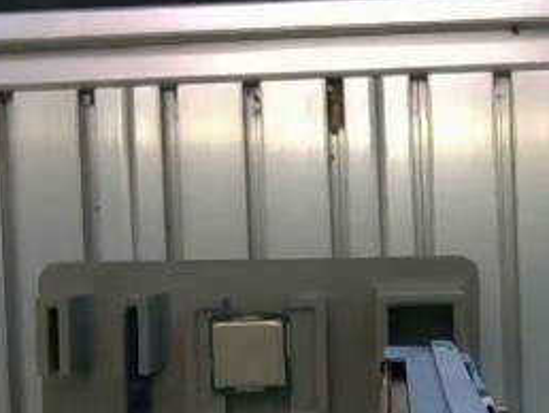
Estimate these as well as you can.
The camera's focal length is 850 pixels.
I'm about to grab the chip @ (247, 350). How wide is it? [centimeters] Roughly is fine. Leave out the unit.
3

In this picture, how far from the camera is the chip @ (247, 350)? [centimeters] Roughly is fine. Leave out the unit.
38

